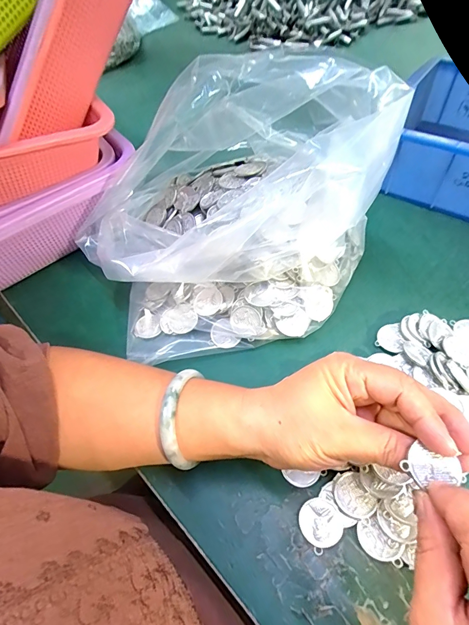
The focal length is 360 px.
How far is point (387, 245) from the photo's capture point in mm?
403

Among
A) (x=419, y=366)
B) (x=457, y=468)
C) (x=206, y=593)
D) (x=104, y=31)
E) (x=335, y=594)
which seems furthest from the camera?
(x=104, y=31)

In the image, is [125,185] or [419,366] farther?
[125,185]

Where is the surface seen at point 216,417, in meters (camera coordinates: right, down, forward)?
(-0.011, 0.067, 0.229)

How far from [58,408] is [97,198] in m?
0.221

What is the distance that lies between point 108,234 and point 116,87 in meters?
0.498

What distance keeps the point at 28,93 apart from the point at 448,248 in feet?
1.422

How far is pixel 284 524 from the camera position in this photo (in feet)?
0.833

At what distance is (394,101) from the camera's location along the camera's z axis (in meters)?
0.261

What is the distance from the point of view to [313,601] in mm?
228

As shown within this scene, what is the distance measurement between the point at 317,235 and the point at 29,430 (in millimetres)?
268

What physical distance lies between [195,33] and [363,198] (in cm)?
84.0

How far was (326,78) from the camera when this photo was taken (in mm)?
284

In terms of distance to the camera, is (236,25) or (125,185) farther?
(236,25)

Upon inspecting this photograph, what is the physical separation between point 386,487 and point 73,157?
1.283ft

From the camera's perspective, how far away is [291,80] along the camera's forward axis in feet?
0.954

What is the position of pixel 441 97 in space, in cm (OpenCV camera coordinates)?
(28.9, -30.0, 50.1)

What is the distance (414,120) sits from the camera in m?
0.532

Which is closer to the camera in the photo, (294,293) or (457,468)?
(457,468)

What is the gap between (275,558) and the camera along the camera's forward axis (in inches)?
9.58

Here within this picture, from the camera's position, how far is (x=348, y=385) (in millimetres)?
210

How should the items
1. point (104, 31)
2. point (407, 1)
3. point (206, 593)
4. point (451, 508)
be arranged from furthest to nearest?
point (407, 1), point (104, 31), point (206, 593), point (451, 508)

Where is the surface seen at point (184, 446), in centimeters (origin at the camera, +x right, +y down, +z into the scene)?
(-3.3, 8.7, 23.5)
